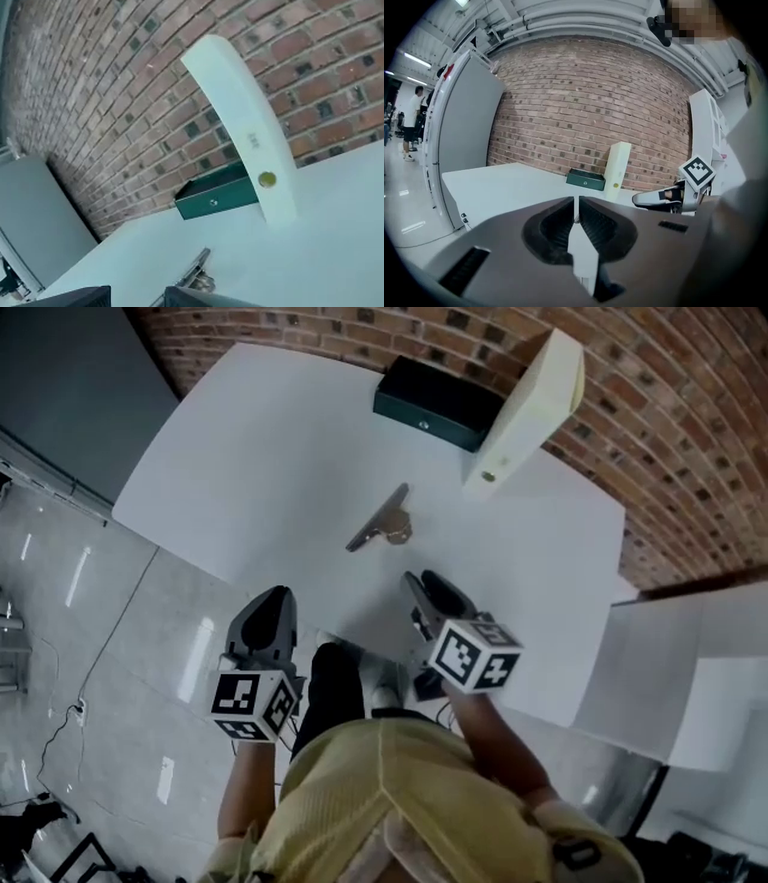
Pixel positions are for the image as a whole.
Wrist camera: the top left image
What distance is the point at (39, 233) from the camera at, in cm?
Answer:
roughly 66.5 centimeters
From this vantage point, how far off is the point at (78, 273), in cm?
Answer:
roughly 41.9 centimeters
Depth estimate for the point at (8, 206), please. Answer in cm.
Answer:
roughly 58.1 centimeters
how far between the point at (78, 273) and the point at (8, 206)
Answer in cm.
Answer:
roughly 69.5 centimeters
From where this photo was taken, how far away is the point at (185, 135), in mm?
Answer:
roughly 586 millimeters
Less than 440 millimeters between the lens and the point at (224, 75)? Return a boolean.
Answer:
true
